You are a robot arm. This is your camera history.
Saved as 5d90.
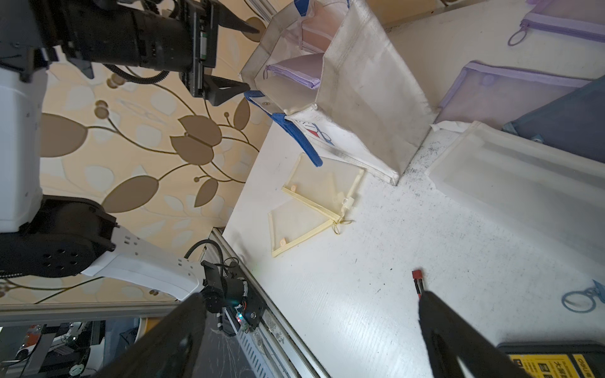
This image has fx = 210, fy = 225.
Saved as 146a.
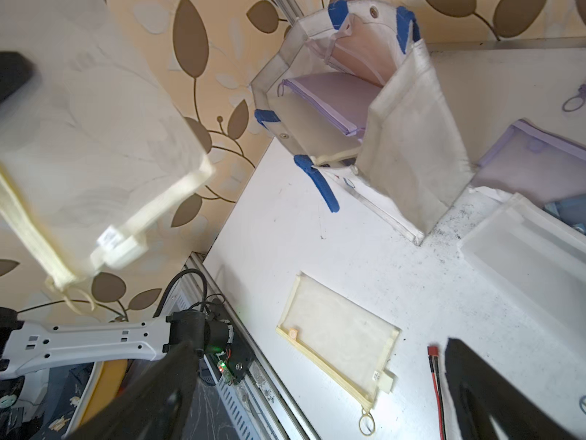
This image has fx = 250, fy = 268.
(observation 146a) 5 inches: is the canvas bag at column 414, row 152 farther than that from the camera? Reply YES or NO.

YES

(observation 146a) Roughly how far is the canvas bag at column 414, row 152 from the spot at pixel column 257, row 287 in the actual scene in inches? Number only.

17.8

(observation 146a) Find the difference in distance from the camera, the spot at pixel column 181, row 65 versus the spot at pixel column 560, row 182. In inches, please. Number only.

13.8

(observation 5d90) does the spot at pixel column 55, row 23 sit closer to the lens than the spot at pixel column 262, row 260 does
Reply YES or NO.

YES

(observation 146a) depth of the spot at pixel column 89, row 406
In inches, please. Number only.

29.1

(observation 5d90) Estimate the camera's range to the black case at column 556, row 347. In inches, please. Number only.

8.4

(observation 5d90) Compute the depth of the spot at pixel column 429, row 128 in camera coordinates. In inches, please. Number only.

14.9

